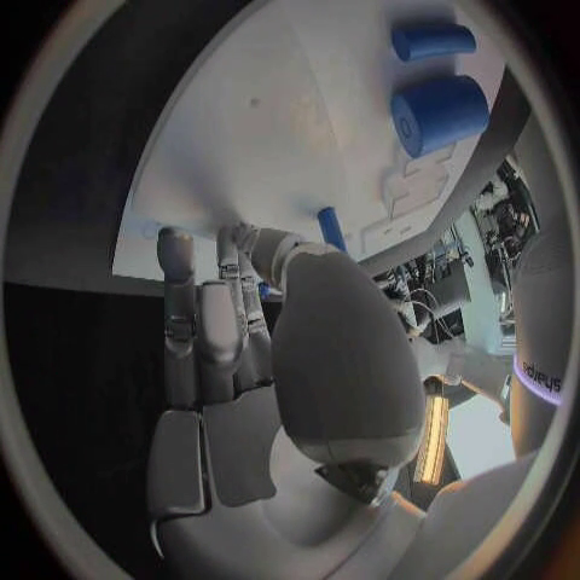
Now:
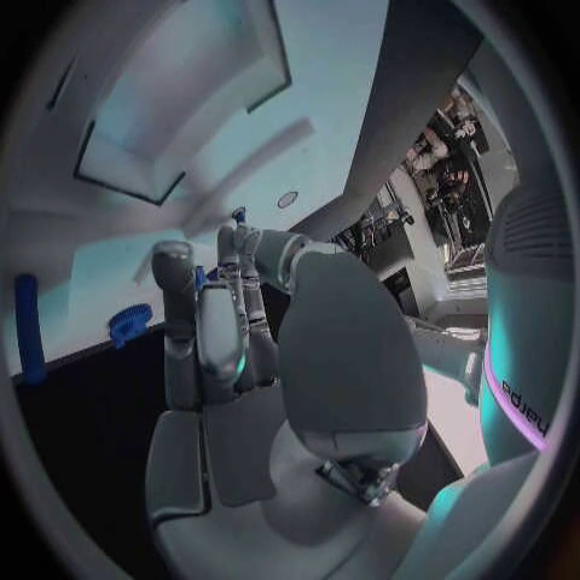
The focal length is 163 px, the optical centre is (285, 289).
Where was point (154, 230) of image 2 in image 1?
[360, 226]
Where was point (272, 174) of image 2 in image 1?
[408, 218]
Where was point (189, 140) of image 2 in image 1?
[410, 207]
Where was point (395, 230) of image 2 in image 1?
[455, 269]
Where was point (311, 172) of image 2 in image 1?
[419, 219]
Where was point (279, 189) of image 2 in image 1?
[405, 224]
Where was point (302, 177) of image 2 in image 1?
[415, 220]
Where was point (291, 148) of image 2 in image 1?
[420, 209]
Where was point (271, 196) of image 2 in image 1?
[400, 227]
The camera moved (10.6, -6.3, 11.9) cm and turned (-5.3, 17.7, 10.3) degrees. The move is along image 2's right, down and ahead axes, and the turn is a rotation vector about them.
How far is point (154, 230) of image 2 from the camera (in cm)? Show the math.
In image 1: (360, 226)
Lens distortion: too large to triangulate
Depth by eye: about 8.1 cm
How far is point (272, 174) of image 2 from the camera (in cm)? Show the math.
In image 1: (408, 218)
Lens distortion: too large to triangulate
Depth by eye: about 10.4 cm
